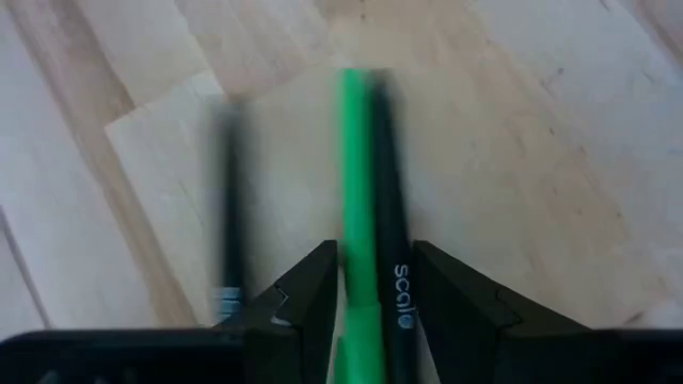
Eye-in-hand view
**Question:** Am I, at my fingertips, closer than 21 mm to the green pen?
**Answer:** No.

